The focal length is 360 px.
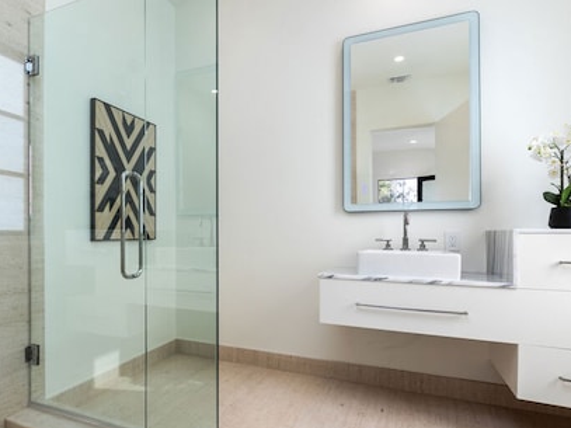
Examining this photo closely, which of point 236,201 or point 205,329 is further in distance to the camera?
point 236,201

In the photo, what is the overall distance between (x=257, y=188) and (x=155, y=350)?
1.35 metres

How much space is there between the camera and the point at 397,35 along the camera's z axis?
232 centimetres

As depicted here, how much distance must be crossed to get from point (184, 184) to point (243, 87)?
134cm

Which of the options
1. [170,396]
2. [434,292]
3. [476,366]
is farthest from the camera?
[476,366]

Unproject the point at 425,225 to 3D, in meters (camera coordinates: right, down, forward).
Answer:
(0.80, 0.07, 2.22)

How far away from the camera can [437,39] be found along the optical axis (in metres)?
2.26

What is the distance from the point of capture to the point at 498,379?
2058 mm

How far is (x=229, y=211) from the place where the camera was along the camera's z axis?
8.62 feet

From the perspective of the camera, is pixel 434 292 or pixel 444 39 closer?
pixel 434 292

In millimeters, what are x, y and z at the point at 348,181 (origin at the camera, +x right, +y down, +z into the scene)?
(379, -197, 2351)

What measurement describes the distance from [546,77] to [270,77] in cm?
157

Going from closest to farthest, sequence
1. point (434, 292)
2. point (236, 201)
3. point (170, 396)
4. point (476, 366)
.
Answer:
point (170, 396) < point (434, 292) < point (476, 366) < point (236, 201)

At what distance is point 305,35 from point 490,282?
1.88 meters

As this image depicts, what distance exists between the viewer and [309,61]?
2.51 m

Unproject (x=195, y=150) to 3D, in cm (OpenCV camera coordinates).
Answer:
(-41, -28, 158)

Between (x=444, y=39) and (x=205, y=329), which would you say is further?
(x=444, y=39)

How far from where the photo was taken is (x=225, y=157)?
2653mm

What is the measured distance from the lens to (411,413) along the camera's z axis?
1923mm

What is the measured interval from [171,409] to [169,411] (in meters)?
0.02

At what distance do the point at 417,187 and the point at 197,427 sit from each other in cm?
174

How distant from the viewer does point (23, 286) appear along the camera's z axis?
5.10 feet

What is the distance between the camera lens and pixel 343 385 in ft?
7.36
